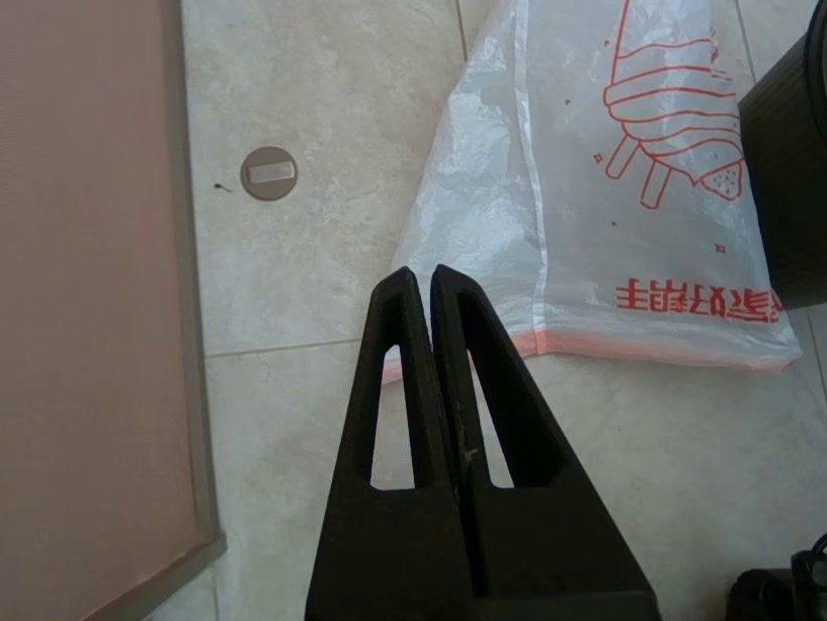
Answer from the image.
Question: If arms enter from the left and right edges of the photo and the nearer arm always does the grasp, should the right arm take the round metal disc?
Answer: no

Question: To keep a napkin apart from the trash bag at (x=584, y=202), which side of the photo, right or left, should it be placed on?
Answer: left

